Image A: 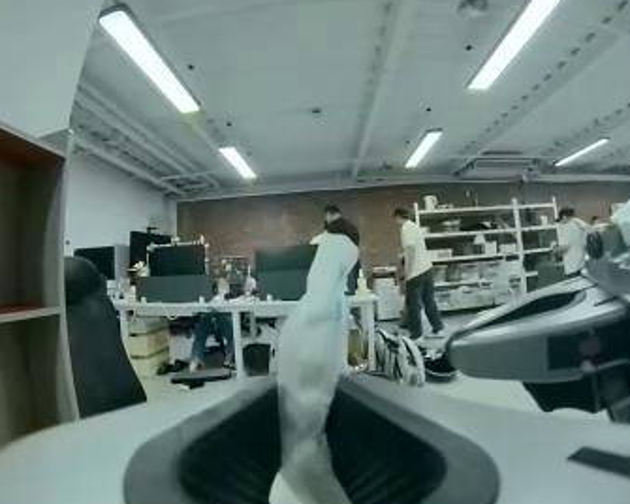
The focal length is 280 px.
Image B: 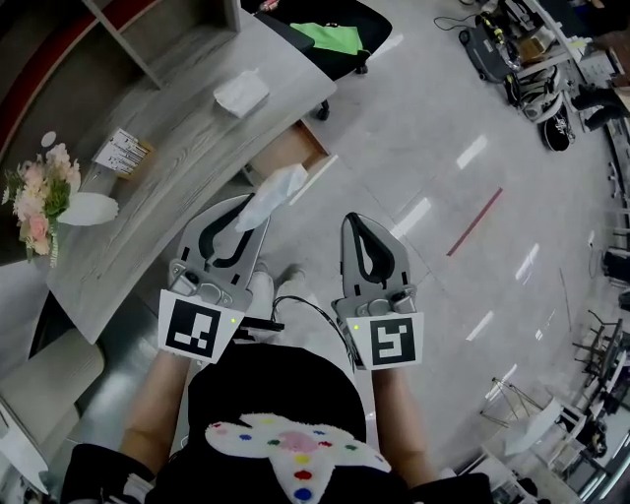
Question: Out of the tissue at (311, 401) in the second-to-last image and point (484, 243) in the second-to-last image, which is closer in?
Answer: The tissue at (311, 401) in the second-to-last image.

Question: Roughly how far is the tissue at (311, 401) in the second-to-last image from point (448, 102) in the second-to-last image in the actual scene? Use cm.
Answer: 386cm.

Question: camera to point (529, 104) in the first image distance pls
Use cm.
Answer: 280cm.

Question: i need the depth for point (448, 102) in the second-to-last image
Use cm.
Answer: 305cm.

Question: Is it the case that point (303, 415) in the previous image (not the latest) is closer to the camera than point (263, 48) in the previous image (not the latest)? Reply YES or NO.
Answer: YES.

